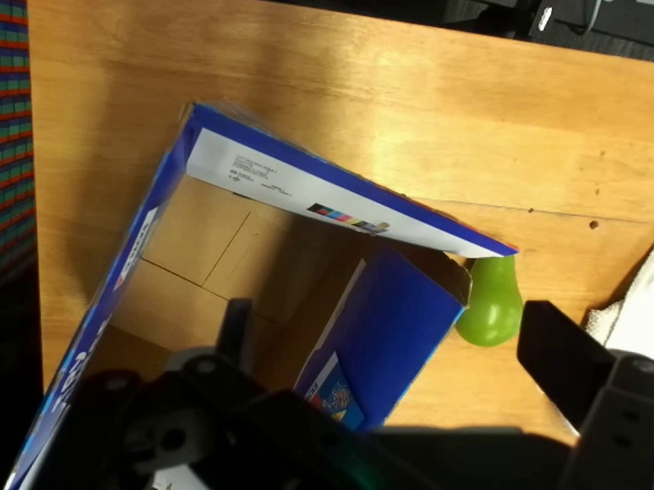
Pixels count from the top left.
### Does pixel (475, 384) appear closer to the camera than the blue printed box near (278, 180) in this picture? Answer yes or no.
No

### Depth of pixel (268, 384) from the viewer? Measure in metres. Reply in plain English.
Somewhere near 0.434 m.

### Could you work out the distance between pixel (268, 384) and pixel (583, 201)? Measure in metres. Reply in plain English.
Around 0.341 m.

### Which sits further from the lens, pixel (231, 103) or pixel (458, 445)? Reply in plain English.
Pixel (231, 103) is the farther one.

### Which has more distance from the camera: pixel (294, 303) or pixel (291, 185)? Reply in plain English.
Probably pixel (294, 303).

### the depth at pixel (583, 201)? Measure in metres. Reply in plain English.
The camera is 0.491 m from pixel (583, 201).

